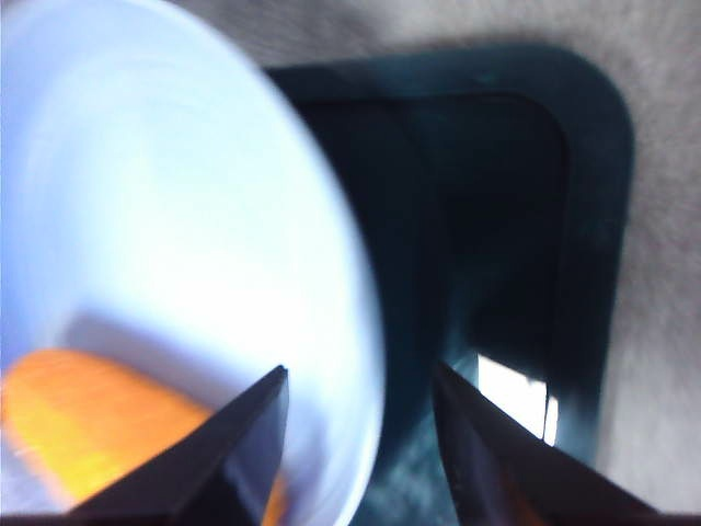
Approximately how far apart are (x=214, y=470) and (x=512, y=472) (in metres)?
0.04

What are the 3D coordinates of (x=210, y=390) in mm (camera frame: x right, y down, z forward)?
(-54, 47, 179)

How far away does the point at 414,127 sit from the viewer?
12.9 centimetres

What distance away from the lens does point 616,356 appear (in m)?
0.12

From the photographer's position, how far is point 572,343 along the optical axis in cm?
12.0

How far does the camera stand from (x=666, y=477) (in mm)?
118

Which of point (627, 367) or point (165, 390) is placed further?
point (165, 390)

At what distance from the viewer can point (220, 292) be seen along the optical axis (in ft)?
0.56

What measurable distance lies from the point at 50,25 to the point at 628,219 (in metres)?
0.17

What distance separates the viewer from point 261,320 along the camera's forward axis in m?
0.17

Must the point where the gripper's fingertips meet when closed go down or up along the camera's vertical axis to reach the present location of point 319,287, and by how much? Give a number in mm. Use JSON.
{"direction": "up", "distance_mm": 22}

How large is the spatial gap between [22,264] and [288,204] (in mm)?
146

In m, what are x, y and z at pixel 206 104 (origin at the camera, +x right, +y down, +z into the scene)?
(-0.046, -0.047, 0.150)

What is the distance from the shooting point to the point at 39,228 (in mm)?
210

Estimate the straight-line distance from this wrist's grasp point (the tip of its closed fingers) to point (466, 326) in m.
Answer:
0.03

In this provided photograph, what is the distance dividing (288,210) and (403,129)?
41 millimetres

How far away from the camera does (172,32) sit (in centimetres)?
13.2

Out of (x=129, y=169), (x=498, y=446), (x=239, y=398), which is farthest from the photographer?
(x=129, y=169)

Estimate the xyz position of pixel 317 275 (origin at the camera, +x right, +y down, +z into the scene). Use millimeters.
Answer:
(-13, 4, 147)

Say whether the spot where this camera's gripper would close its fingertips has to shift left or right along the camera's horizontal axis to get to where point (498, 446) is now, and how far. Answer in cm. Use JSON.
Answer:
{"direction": "right", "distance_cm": 2.2}

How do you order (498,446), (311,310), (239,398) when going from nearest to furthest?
(498,446), (239,398), (311,310)

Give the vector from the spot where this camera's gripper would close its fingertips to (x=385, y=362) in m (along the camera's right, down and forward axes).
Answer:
(0.007, 0.000, 0.024)

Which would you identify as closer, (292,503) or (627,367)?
(627,367)

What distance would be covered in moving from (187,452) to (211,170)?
10.1 cm

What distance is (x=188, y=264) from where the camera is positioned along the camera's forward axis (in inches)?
6.97

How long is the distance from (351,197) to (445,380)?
60 mm

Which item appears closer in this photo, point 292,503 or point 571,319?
point 571,319
